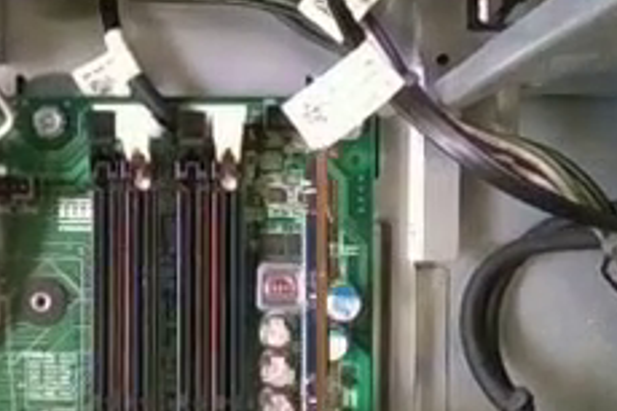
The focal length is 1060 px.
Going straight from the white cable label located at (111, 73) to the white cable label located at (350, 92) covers 0.065 m.
